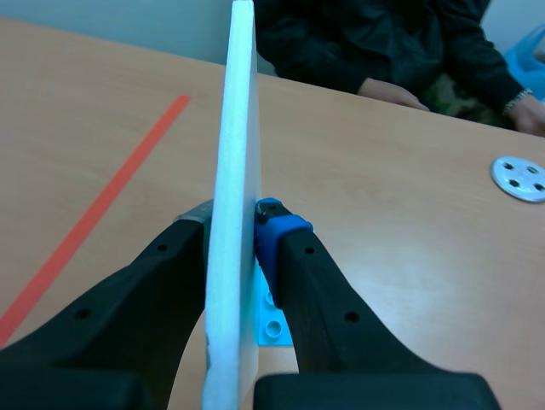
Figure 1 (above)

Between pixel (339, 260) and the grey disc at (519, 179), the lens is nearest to pixel (339, 260).
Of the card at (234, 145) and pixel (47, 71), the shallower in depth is the card at (234, 145).
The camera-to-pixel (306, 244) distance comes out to 9.0 cm.
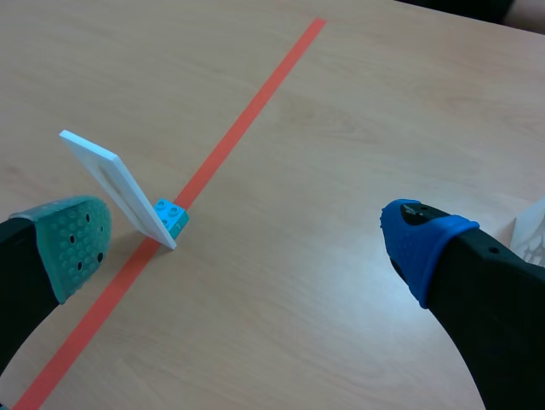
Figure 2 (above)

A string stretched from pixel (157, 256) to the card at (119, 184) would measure 11.1 cm.
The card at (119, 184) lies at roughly 25.7 cm from the camera.
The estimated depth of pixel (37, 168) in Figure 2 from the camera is 40.5 cm.
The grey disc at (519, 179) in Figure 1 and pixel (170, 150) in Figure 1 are 46.1 cm apart.
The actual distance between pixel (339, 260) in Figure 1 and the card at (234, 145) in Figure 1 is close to 29.2 cm.
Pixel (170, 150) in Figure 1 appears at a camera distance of 43.5 cm.
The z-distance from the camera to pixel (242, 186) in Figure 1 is 8.1 cm.
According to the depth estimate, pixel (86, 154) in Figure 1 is 42.0 cm from the camera.
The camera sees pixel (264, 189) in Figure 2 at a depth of 37.9 cm.
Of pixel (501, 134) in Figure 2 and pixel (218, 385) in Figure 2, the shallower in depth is pixel (218, 385) in Figure 2.
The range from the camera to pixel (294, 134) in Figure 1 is 46.8 cm.
